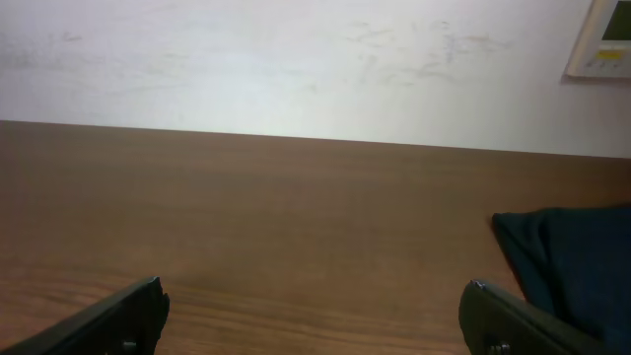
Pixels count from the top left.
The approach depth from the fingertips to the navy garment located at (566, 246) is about 214 mm.
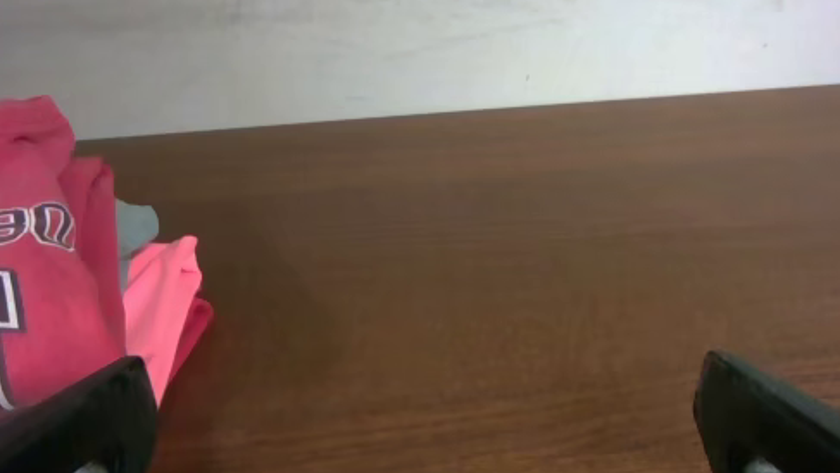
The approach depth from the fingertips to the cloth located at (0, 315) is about 86 mm.
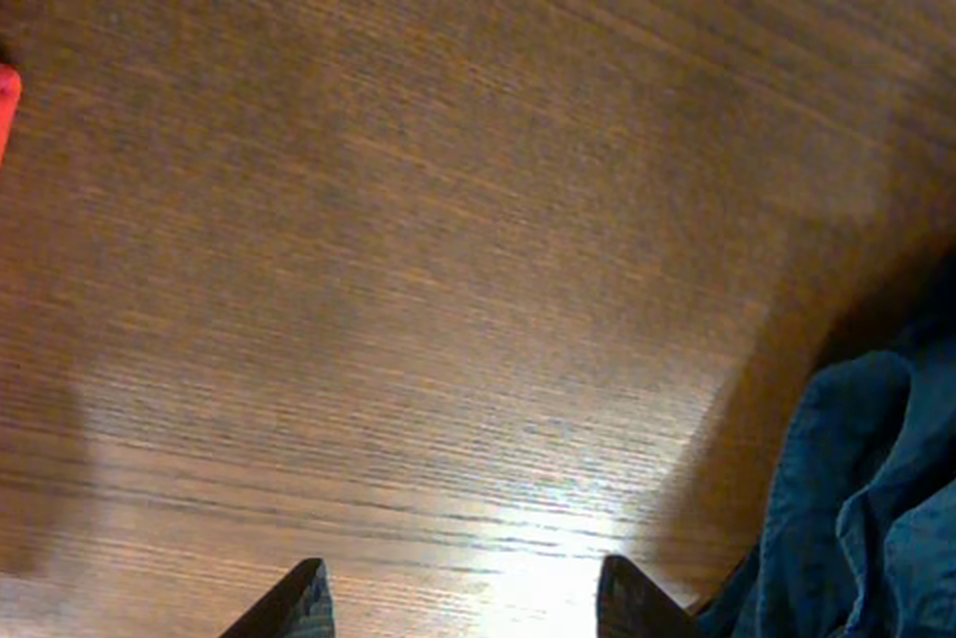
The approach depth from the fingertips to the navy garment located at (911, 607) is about 82 mm.
